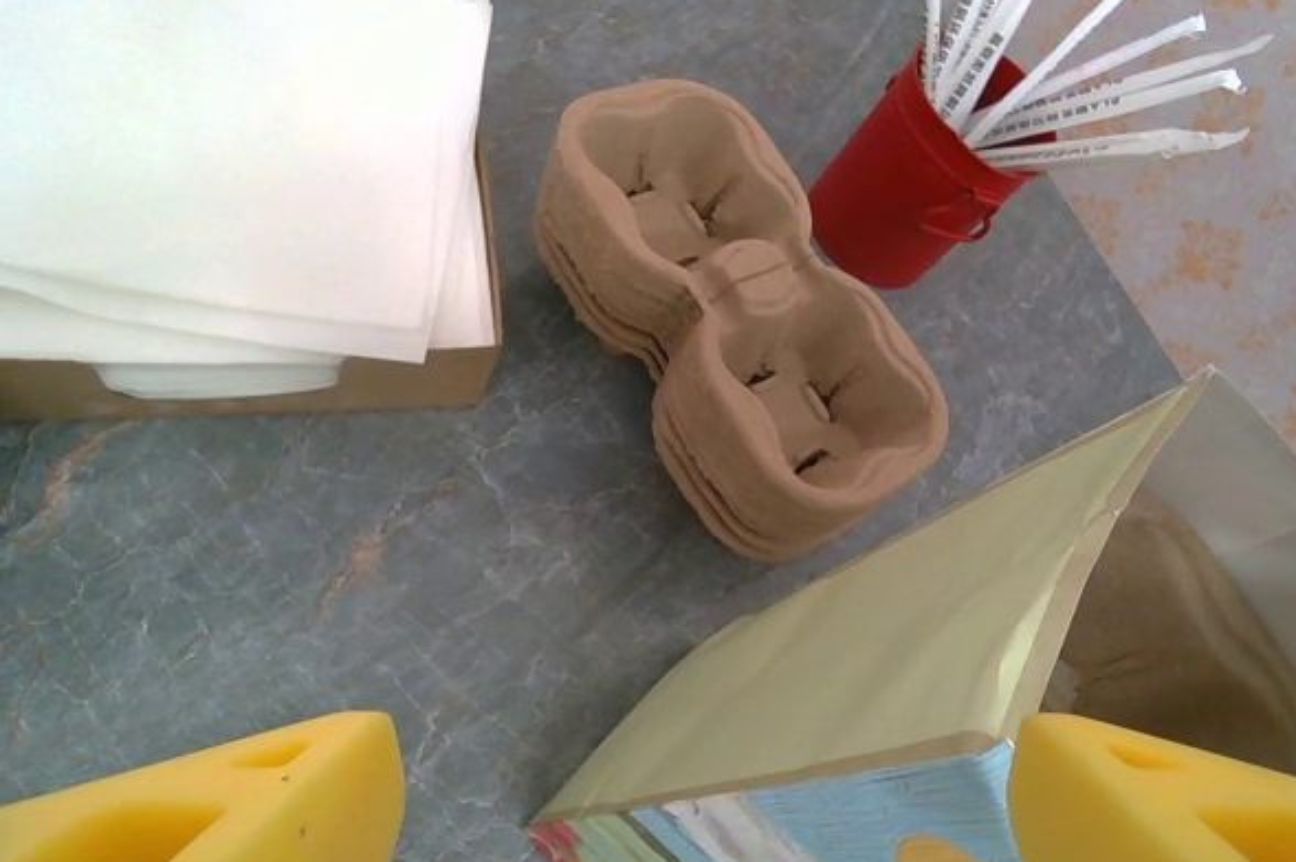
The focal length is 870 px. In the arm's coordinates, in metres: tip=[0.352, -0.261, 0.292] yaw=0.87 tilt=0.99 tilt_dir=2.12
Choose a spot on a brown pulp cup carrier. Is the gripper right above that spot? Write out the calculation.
Brown pulp cup carrier: pixel (799, 403)
Where the gripper would land: (398, 834)
Error right in the image ~ 0.145 m
Error up in the image ~ 0.180 m
Image right, in the arm's axes = (cos(yaw), sin(yaw)) = (cos(0.87), sin(0.87)) = (0.645, 0.764)
Image up, in the arm's axes = (-sin(yaw), cos(yaw)) = (-0.764, 0.645)
Move = error right * image right + error up * image up = 0.145 * (0.645, 0.764) + 0.180 * (-0.764, 0.645) = (-0.044, 0.227) m
Goal = tip + move = (0.352, -0.261) + (-0.044, 0.227) = (0.308, -0.034) m
Distance to move = sqrt((-0.044)**2 + 0.227**2) = 0.231 m
Lined up (within 0.02 m)? 0.231 >= 0.02, so no
